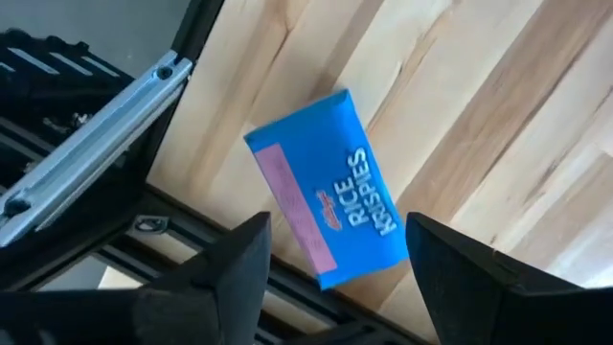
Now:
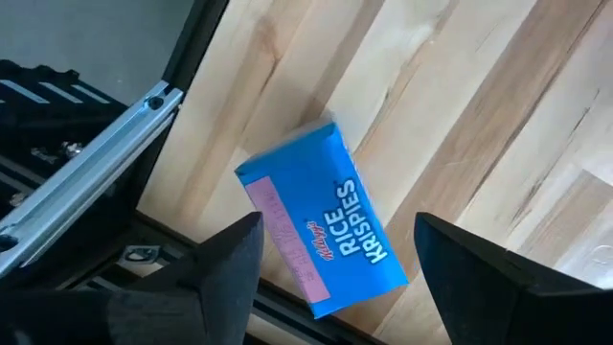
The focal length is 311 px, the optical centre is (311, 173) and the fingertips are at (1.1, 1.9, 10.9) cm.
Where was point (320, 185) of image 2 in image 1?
[331, 154]
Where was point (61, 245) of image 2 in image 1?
[72, 212]
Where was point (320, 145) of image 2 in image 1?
[332, 112]
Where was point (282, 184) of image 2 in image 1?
[291, 152]
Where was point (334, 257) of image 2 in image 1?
[343, 227]
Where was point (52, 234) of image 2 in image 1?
[63, 200]
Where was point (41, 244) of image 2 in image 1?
[54, 210]
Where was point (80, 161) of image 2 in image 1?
[88, 132]
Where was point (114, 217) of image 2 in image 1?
[123, 187]
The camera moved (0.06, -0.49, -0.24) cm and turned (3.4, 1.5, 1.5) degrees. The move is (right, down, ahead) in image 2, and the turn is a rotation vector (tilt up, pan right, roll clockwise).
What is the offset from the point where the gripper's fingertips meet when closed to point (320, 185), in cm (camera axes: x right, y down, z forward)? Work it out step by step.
Match in image 1: (331, 154)
Lens distortion: small
Without the rotation = (331, 154) rotated by (-3.4, -1.5, -1.5) degrees = (323, 172)
Disparity in y = 172 - 185 = -13 px
Pixels from centre = 172 - 173 = -1 px
Depth = (focal length × move down - pixels from centre × move ahead) / disparity = (311 × (-0.49) - (-1) × (-0.24)) / (-13) = (-152.39 - 0.24) / (-13) = -152.63 / (-13) = 11.7 cm
Right of the camera = (x - centre x) × depth / focal length = (320 - 311) × 11.7 / 311 = 0.3 cm
Down from the camera = (y - centre y) × depth / focal length = (185 - 173) × 11.7 / 311 = 0.5 cm
Offset = (right, down, depth) - fingertips = (0.3, 0.5, 11.7) - (1.1, 1.9, 10.9) = (-0.8, -1.4, 0.8) cm
Between the fingers? maybe
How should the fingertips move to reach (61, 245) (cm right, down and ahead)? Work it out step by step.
Match in image 1: (72, 212)
Lens distortion: small
Without the rotation = (72, 212) rotated by (-3.4, -1.5, -1.5) degrees = (58, 239)
Disparity in y = 239 - 245 = -6 px, too small to triangulate
Depth by eye ≈ 19.1 cm
Right of the camera ≈ -15.6 cm
Down from the camera ≈ 4.5 cm
Offset = (right, down, depth) - fingertips = (-15.6, 4.5, 19.1) - (1.1, 1.9, 10.9) = (-16.7, 2.6, 8.2) cm
Between the fingers? no
